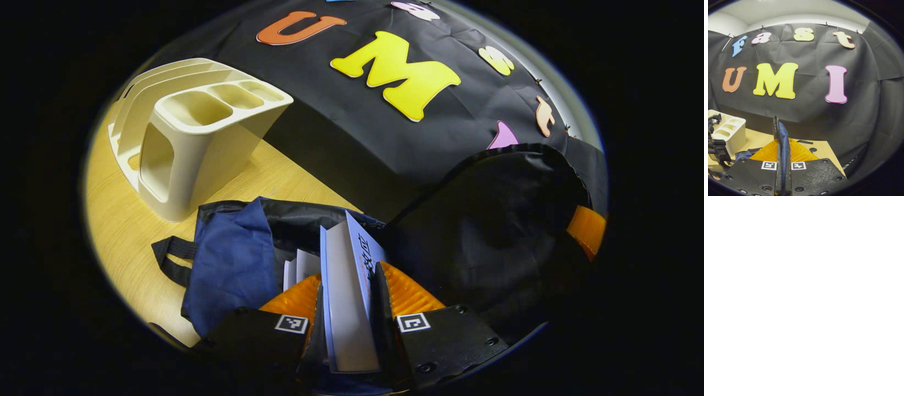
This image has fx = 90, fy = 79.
What is the depth value of the point at (755,135) in m? Round it. 0.55 m
Estimate how far from the lens the schoolbag located at (781,136) is. I need it in m. Round it. 0.13 m
Which is closer to where the photo was taken from, the point at (779,40) or the point at (847,150)? The point at (847,150)
From the camera, how far is the point at (753,102) in m? Round it. 0.62 m
what depth is the point at (723,75) at
I need it in m. Round it. 0.65 m
Report the depth value at the point at (789,103). I need it in m. Round it. 0.62 m
